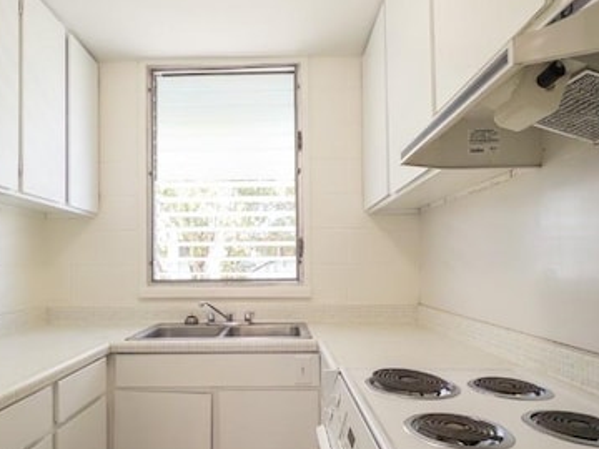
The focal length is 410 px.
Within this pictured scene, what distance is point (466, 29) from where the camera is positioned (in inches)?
42.6

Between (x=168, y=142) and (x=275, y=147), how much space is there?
24.6 inches

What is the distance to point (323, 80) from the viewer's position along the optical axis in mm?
2456

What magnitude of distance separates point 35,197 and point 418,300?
1965 millimetres

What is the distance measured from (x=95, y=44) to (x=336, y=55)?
1.30 m

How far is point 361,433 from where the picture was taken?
33.2 inches

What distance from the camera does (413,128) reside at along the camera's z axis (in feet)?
4.75

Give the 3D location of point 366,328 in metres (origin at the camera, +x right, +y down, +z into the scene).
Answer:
(0.33, 0.55, 2.11)

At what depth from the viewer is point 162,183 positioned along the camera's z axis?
2.38 meters

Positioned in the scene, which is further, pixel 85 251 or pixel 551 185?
pixel 85 251

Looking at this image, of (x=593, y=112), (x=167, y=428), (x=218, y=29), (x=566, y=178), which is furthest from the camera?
(x=218, y=29)

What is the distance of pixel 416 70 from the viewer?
144 centimetres

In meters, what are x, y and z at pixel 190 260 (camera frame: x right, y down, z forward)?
(-0.64, 0.22, 2.33)

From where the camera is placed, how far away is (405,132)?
5.08 feet

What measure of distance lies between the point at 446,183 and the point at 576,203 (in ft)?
1.64

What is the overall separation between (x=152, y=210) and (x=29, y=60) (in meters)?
0.94

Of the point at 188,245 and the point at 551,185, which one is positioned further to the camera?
the point at 188,245

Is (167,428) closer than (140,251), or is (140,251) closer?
(167,428)

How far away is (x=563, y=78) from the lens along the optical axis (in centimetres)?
83

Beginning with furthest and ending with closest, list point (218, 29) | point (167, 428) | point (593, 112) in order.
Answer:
point (218, 29) → point (167, 428) → point (593, 112)

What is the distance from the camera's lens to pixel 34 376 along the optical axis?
1139mm

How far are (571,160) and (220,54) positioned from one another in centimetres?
181

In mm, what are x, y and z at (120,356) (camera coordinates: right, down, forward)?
(-795, 587, 1707)
